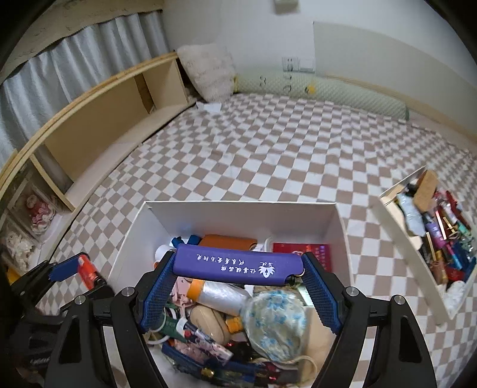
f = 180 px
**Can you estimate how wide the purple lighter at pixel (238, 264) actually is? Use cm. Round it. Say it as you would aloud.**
two centimetres

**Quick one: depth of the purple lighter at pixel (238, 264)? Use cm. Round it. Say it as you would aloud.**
ten centimetres

